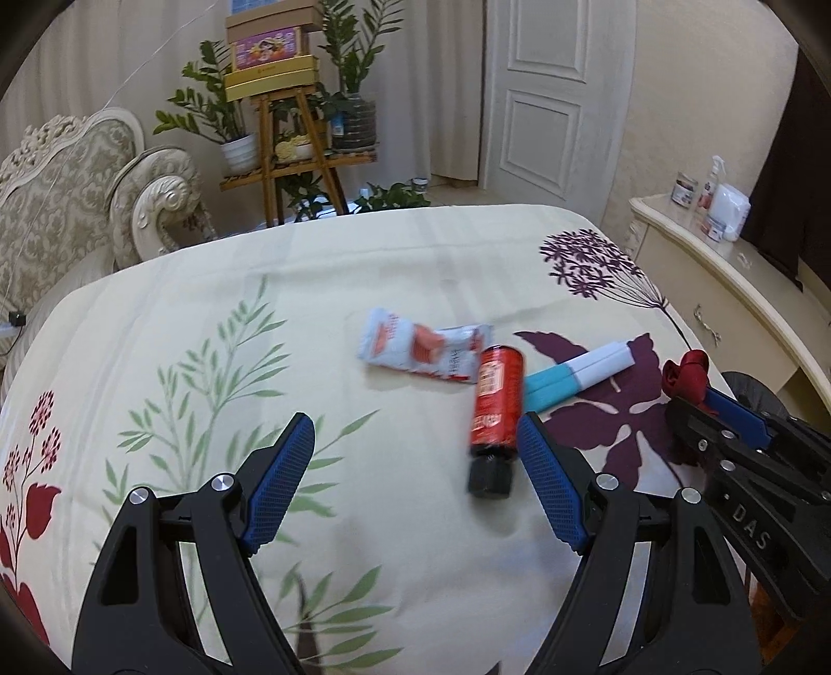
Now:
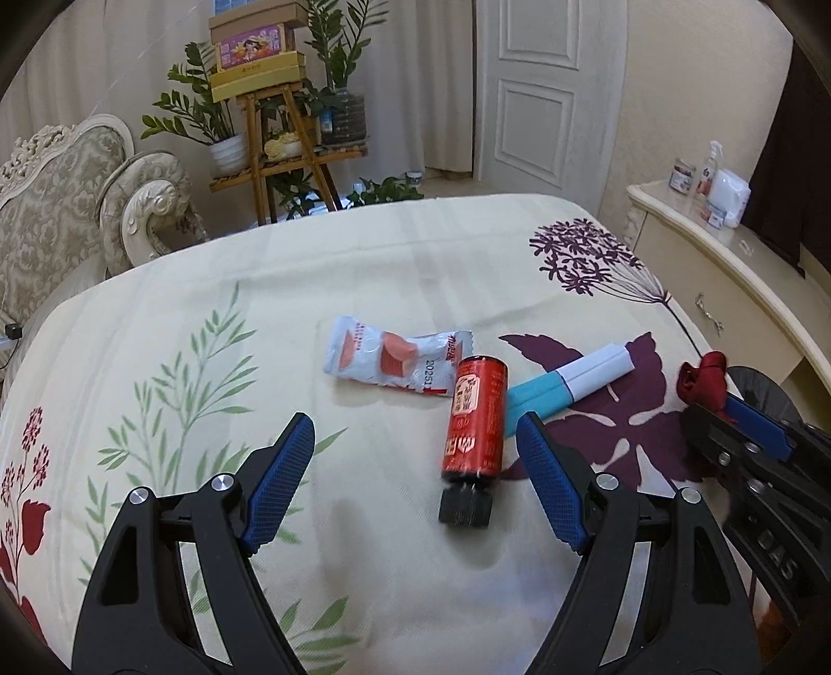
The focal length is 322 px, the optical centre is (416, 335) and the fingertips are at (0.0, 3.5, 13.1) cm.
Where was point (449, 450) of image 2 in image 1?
[476, 426]
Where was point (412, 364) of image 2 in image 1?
[440, 352]
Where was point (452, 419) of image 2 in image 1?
[477, 400]
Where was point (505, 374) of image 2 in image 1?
[522, 363]
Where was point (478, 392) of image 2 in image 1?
[501, 376]
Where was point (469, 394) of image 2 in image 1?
[493, 378]
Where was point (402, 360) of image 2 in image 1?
[430, 348]
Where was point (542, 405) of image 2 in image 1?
[552, 394]
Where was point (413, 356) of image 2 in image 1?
[441, 345]
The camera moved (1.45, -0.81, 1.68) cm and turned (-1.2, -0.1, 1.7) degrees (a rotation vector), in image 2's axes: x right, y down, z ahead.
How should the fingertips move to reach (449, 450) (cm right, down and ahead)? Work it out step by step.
In image 1: (476, 426)
Lens distortion: small
Corrected for the turn = (476, 426) rotated by (1.2, 0.1, -1.7) degrees = (479, 417)
Disparity in y = 417 - 450 = -33 px
Pixels from centre = 417 - 335 = 82 px
Depth = (focal length * move down - pixels from centre * move ahead) / disparity = (322 * (-0.81) - 82 * 1.68) / (-33) = (-260.82 - 137.76) / (-33) = -398.58 / (-33) = 12.1 cm
Right of the camera ~ 1.3 cm
Down from the camera ~ 4.6 cm
Offset = (right, down, depth) - fingertips = (1.3, 4.6, 12.1) - (0.0, 3.5, 13.1) = (1.3, 1.1, -1.0) cm
Between the fingers? yes
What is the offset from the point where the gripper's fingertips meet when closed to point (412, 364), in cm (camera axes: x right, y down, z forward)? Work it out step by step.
In image 1: (440, 352)
Lens distortion: small
Corrected for the turn = (440, 352) rotated by (1.2, 0.1, -1.7) degrees = (441, 345)
Disparity in x = 441 - 412 = 29 px
Pixels from centre = 441 - 416 = 25 px
Depth = (focal length * move right - pixels from centre * move ahead) / disparity = (322 * 1.45 - 25 * 1.68) / 29 = (466.9 - 42) / 29 = 424.9 / 29 = 14.7 cm
Right of the camera = (x - centre x) * depth / focal length = (412 - 416) * 14.7 / 322 = -0.2 cm
Down from the camera = (y - centre y) * depth / focal length = (364 - 335) * 14.7 / 322 = 1.3 cm
Offset = (right, down, depth) - fingertips = (-0.2, 1.3, 14.7) - (0.0, 3.5, 13.1) = (-0.2, -2.2, 1.6) cm
Between the fingers? no
